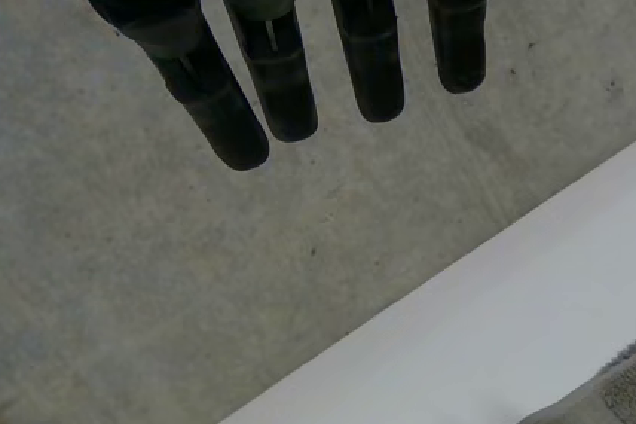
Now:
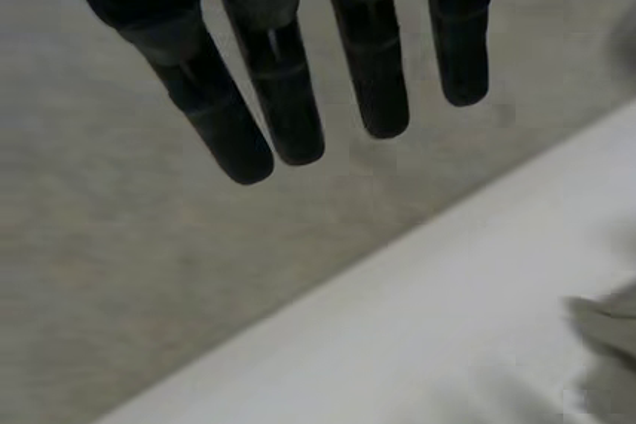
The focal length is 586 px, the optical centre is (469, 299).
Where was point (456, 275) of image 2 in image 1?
[606, 242]
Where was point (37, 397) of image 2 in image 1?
[179, 393]
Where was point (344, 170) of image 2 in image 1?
[461, 154]
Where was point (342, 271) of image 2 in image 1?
[463, 256]
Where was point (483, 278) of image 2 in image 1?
out of view
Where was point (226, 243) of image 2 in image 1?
[352, 232]
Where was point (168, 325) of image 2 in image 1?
[299, 316]
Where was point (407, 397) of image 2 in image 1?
[604, 352]
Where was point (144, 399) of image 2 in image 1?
[281, 391]
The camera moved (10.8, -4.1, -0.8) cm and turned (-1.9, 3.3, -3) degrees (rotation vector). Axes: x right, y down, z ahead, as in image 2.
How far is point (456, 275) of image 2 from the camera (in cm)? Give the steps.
Same point in image 1: (606, 242)
Lens distortion: small
Without the rotation = (606, 242) rotated by (1.9, -3.3, 3) degrees = (575, 229)
Parallax in x = 575 − 456 = 119 px
Pixels from centre = 575 − 469 = 106 px
Depth = (focal length × move right − pixels from centre × move ahead) ÷ parallax = (586 × 10.8 − 106 × (-0.8)) ÷ 119 = (6328.8 − (-84.8)) ÷ 119 = 6413.6 ÷ 119 = 53.9 cm
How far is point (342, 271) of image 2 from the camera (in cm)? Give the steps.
Same point in image 1: (463, 256)
Lens distortion: small
Without the rotation = (463, 256) rotated by (1.9, -3.3, 3) degrees = (432, 235)
Parallax in x = 432 − 342 = 90 px
Pixels from centre = 432 − 469 = -37 px
Depth = (focal length × move right − pixels from centre × move ahead) ÷ parallax = (586 × 10.8 − (-37) × (-0.8)) ÷ 90 = (6328.8 − 29.6) ÷ 90 = 6299.2 ÷ 90 = 70.0 cm
